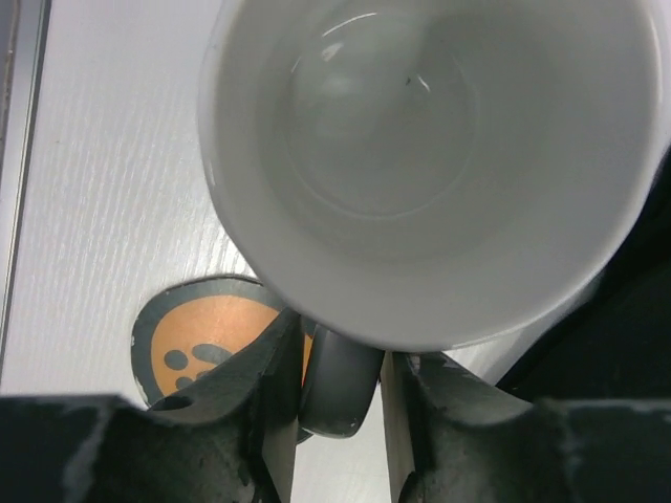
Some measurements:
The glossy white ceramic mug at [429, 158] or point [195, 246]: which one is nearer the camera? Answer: glossy white ceramic mug at [429, 158]
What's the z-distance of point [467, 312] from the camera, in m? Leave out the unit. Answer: 0.090
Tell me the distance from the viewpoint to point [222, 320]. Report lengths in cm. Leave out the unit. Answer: 18.7
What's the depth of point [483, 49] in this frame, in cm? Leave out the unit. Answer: 12.0
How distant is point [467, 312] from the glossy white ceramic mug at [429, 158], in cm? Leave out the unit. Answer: 7.1
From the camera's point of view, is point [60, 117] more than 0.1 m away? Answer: Yes
